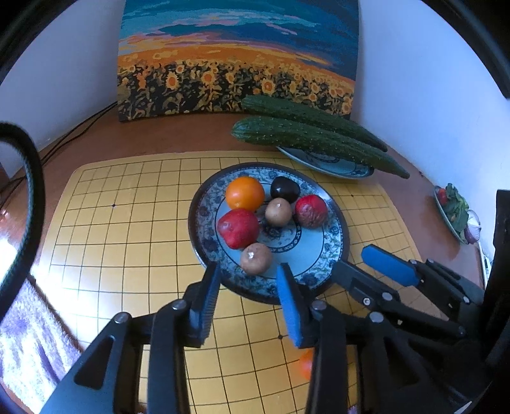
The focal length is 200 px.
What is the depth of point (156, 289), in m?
0.13
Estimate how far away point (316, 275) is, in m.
0.15
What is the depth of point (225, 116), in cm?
31.4
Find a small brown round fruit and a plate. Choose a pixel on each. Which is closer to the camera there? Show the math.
Small brown round fruit: at (257, 256), depth ≈ 13.6 cm
Plate: at (310, 252), depth ≈ 16.9 cm
Comparison: 13.6 < 16.9
Closer: small brown round fruit
